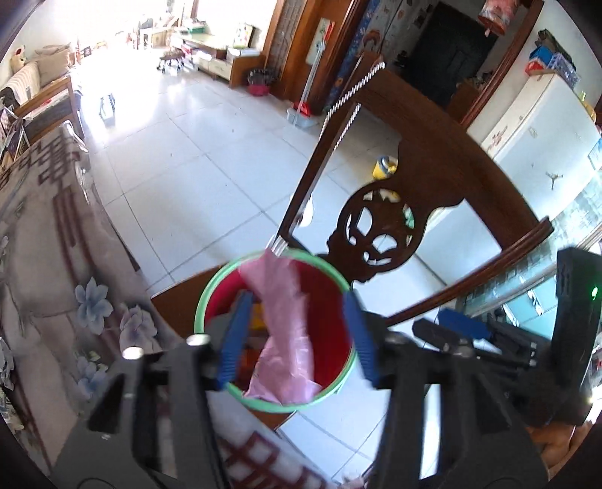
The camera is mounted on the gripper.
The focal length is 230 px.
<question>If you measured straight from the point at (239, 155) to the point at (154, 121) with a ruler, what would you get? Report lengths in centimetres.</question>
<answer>86.1</answer>
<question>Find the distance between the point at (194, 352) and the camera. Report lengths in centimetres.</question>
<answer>6.9</answer>
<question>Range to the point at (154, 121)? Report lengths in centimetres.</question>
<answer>143.4</answer>
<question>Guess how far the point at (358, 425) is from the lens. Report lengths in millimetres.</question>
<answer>761</answer>
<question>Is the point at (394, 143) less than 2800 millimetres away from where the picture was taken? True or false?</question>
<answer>True.</answer>
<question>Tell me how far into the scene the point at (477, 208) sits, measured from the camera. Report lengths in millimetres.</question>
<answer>282</answer>
